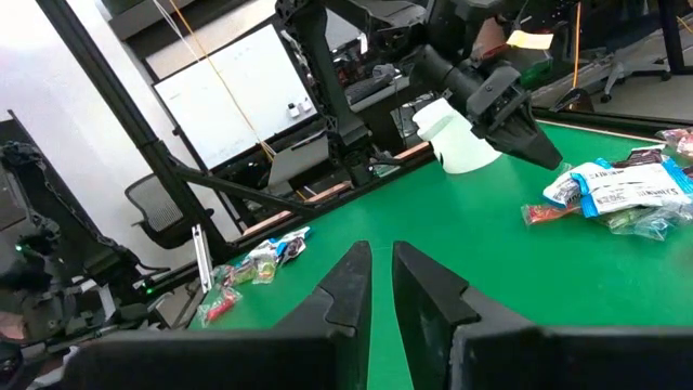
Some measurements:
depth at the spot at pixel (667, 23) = 2699mm
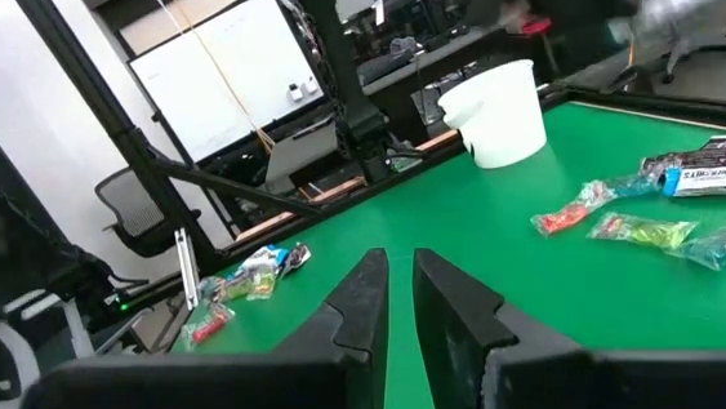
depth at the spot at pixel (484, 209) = 531mm
